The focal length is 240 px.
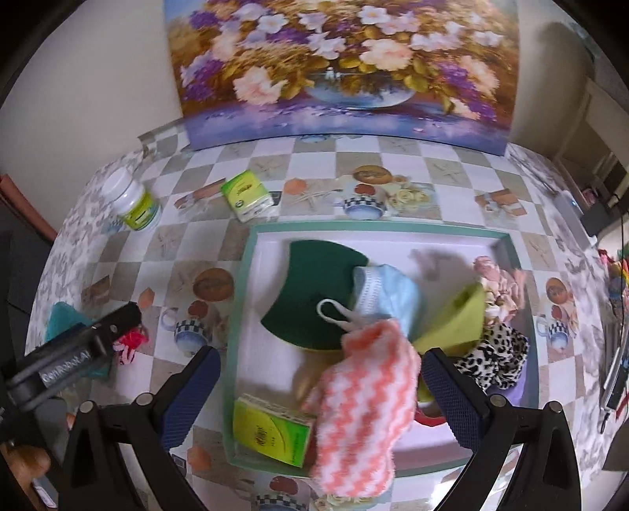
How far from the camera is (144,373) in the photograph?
213 mm

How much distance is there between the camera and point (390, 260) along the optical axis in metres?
0.244

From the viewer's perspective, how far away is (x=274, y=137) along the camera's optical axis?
35.7 centimetres

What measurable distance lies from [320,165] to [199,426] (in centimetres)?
35.6

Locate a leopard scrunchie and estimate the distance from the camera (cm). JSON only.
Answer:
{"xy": [497, 354], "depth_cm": 13.8}

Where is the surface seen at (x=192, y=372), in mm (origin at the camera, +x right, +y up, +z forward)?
(-49, -37, 79)

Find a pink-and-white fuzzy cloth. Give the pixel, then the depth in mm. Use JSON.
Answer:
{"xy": [366, 409], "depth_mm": 137}

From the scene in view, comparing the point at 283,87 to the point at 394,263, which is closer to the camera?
the point at 394,263

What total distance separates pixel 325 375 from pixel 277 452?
0.268 ft

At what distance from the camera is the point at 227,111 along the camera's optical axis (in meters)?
0.318

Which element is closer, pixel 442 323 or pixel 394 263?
pixel 442 323

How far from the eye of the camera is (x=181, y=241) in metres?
0.283

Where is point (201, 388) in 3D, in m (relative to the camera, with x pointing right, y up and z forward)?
(-0.048, -0.045, 0.083)

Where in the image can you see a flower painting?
(342, 67)

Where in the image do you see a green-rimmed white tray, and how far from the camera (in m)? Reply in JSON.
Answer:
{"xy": [499, 237], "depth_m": 0.223}

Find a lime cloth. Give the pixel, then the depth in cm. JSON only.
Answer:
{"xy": [458, 318], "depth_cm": 15.6}

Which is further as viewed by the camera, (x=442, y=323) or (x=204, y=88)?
(x=204, y=88)

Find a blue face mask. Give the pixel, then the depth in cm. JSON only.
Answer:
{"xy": [387, 291], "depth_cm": 19.2}

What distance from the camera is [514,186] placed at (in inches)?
11.02

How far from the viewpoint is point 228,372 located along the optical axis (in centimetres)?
19.0

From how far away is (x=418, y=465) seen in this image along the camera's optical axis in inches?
6.11

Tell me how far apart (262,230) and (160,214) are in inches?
7.95

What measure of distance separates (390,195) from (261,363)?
243 mm
